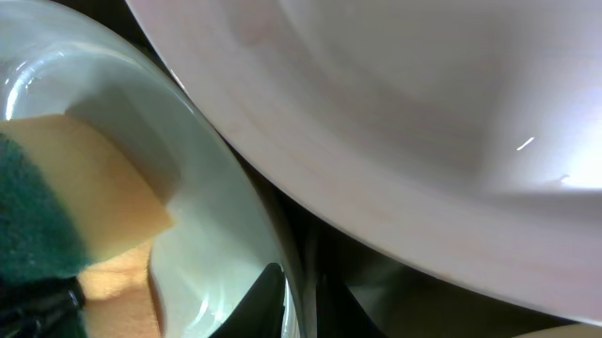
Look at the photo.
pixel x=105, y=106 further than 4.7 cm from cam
Yes
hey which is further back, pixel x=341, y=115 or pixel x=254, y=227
Pixel x=254, y=227
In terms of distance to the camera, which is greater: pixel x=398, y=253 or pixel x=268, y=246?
Pixel x=268, y=246
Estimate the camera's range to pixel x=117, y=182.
10.4 cm
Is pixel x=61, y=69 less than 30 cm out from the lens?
Yes
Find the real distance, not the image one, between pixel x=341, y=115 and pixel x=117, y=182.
8.0 cm
